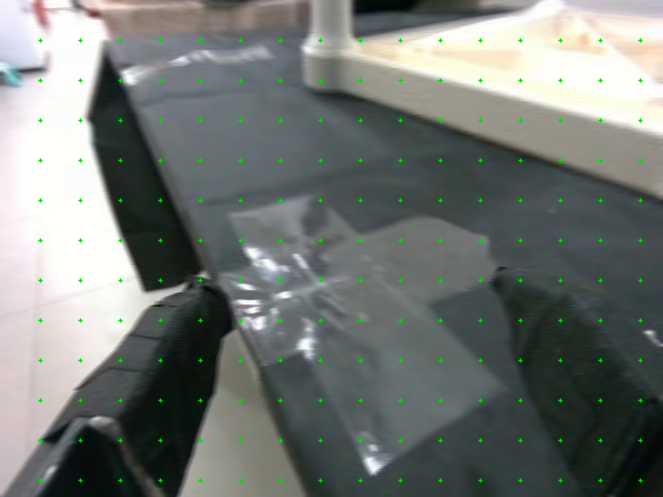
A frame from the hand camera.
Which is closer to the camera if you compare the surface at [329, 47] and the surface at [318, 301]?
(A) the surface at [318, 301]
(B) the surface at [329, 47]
A
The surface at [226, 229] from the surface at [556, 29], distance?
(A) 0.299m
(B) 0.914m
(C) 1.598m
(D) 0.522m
D
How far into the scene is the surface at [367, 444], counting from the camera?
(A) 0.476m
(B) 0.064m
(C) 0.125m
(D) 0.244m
C
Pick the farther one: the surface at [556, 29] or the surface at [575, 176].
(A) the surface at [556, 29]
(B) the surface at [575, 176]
A
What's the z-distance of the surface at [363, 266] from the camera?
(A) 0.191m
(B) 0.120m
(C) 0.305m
A
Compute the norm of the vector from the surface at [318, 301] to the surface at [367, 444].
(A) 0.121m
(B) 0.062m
B
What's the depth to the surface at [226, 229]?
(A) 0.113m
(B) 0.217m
B
